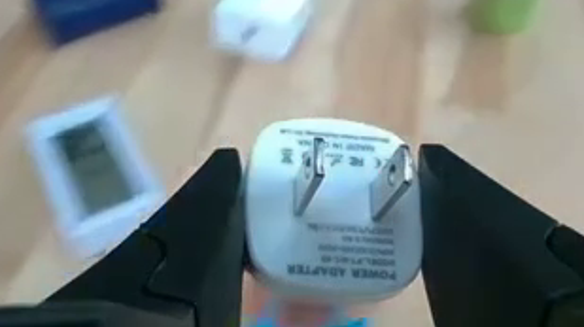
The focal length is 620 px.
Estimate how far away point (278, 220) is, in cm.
9.8
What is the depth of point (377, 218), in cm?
10.0
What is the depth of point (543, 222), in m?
0.07
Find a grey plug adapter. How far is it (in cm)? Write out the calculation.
Pixel: (331, 195)
Opposite edges: (327, 120), (337, 303)
Span in the image = sqrt((337 - 327)**2 + (303 - 120)**2) = 183 px
True span ~ 3.0 cm
Distance = focal length * true span / span in the image = 620 * 3.0 / 183 = 10.2 cm
